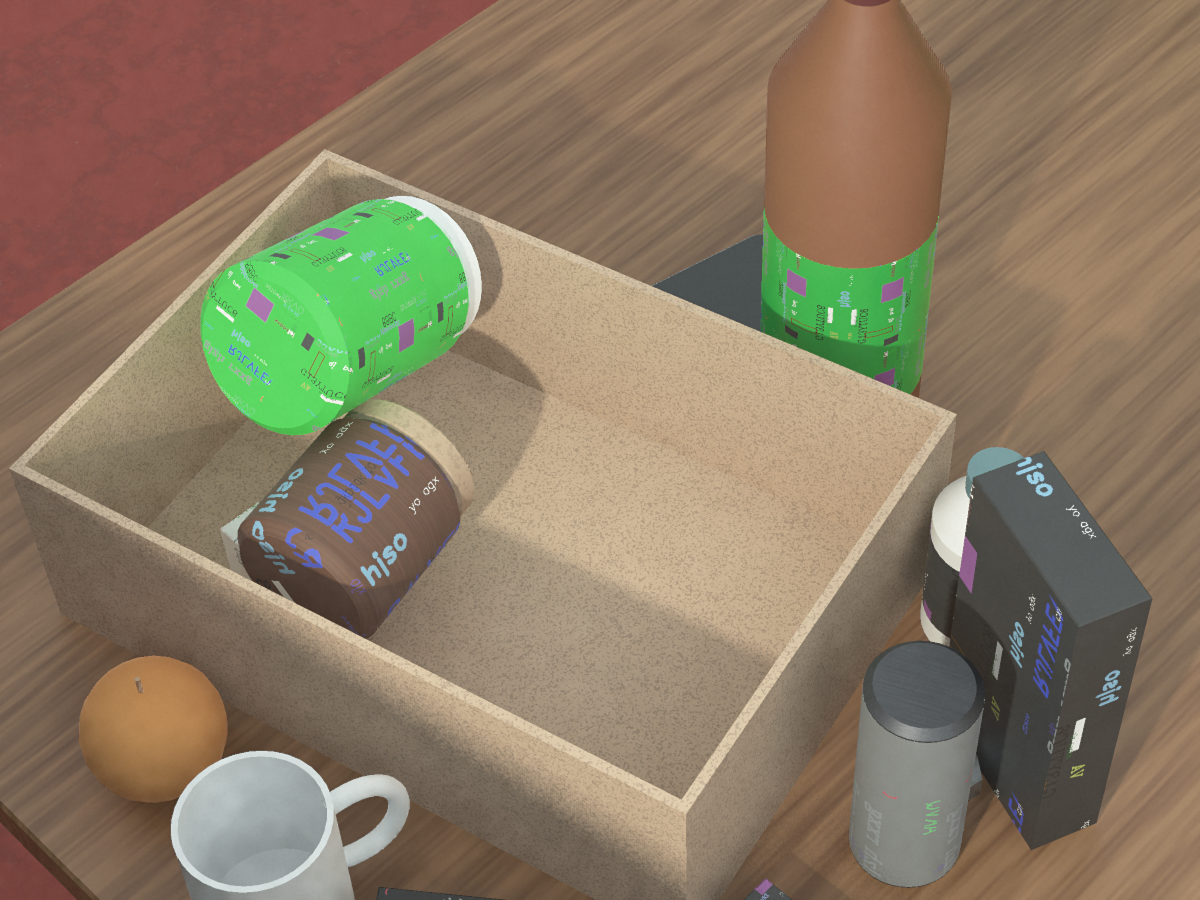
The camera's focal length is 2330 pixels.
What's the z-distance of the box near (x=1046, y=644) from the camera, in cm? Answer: About 101.0 cm
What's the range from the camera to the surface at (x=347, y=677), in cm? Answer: About 108.4 cm
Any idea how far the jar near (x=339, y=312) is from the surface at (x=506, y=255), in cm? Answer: About 15.3 cm
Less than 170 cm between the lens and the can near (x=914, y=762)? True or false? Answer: True
